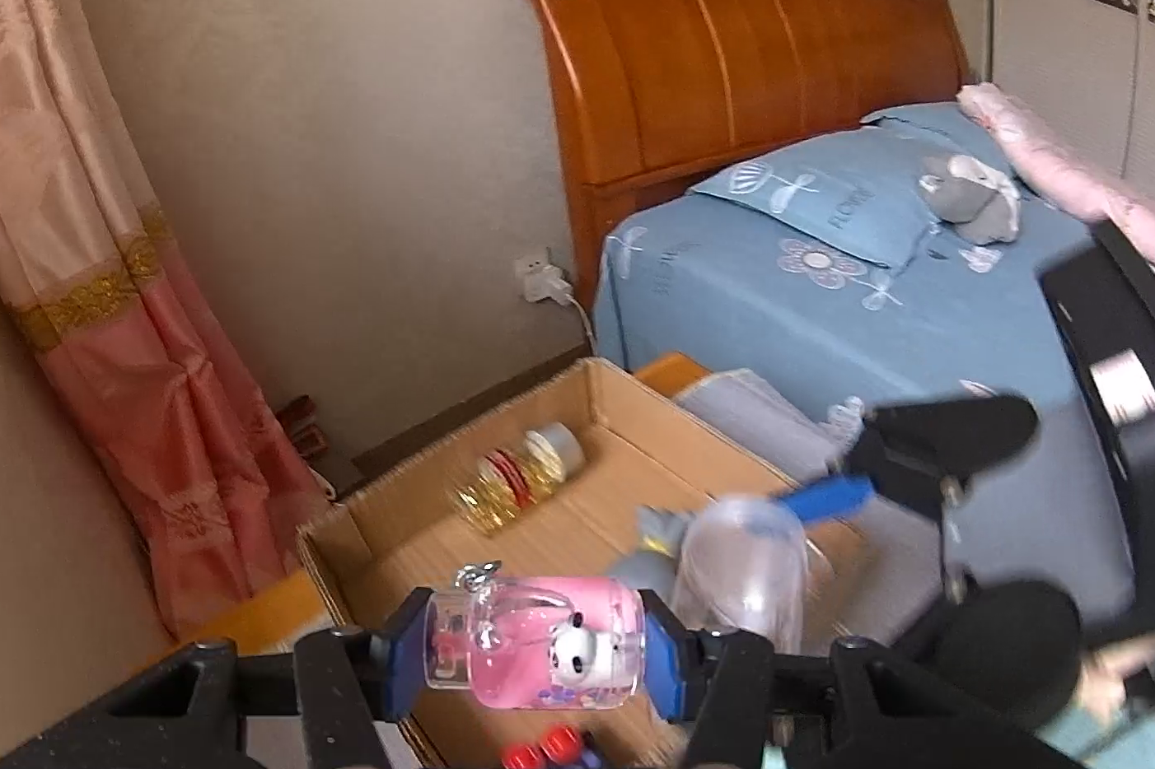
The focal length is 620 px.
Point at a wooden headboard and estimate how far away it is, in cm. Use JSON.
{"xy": [705, 39], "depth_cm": 96.8}
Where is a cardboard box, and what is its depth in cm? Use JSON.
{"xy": [394, 537], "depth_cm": 41.9}
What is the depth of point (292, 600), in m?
0.42
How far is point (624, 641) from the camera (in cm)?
12.7
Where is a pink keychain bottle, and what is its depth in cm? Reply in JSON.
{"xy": [540, 641], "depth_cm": 12.7}
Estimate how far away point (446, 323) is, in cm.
121.1
